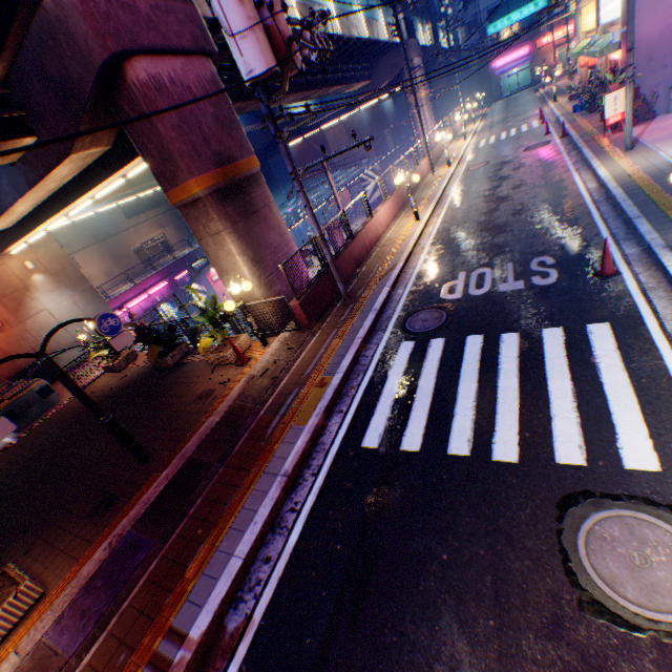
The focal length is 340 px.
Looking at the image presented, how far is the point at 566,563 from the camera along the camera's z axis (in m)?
3.67

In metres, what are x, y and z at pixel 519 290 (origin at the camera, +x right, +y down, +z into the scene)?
(4.51, -1.12, 8.27)

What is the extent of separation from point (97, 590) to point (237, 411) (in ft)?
12.5

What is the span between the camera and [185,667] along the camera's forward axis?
4.10 metres

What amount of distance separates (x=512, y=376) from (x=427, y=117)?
35671 mm

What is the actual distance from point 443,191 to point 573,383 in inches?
647

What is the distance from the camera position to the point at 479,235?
39.5 feet

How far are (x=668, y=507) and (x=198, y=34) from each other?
47.0 ft

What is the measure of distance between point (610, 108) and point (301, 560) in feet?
66.0

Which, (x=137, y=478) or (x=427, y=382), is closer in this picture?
(x=427, y=382)

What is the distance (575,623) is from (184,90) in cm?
1289

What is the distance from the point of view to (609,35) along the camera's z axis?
16.3m

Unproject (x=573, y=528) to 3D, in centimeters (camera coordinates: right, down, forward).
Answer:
(276, 223, 390)

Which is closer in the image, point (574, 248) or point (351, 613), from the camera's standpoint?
point (351, 613)

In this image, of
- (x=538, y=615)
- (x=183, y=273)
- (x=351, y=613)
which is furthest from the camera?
(x=183, y=273)

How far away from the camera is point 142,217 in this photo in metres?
51.0

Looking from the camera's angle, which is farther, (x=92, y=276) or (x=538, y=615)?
(x=92, y=276)

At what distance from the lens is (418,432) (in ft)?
19.4

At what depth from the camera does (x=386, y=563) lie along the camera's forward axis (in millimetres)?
4367

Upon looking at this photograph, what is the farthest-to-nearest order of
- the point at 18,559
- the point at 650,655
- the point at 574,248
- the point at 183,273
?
1. the point at 183,273
2. the point at 574,248
3. the point at 18,559
4. the point at 650,655

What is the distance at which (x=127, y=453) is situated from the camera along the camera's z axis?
27.6ft

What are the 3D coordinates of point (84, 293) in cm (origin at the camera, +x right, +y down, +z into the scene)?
(-1629, -275, 2177)

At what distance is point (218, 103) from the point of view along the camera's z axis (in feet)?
33.3
